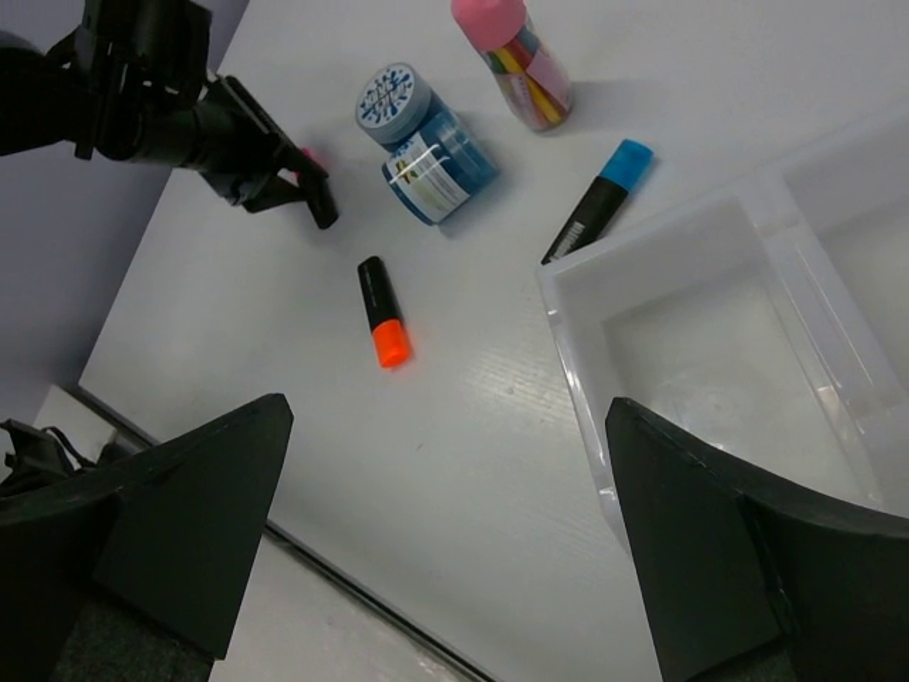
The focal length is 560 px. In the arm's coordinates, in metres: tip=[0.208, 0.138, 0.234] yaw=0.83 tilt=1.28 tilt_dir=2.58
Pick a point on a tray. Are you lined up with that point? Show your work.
Tray: at (568, 372)
Where the gripper would land if lowered straight down: (656, 483)
Error right in the image ~ -0.020 m
Error up in the image ~ 0.050 m
Image right, in the arm's axes = (cos(yaw), sin(yaw)) = (cos(0.83), sin(0.83)) = (0.675, 0.738)
Image up, in the arm's axes = (-sin(yaw), cos(yaw)) = (-0.738, 0.675)
Move = error right * image right + error up * image up = -0.020 * (0.675, 0.738) + 0.050 * (-0.738, 0.675) = (-0.050, 0.019) m
Goal = tip + move = (0.208, 0.138) + (-0.050, 0.019) = (0.158, 0.157) m
Distance to move = sqrt((-0.050)**2 + 0.019**2) = 0.053 m
Lined up (within 0.02 m)? 0.053 >= 0.02, so no
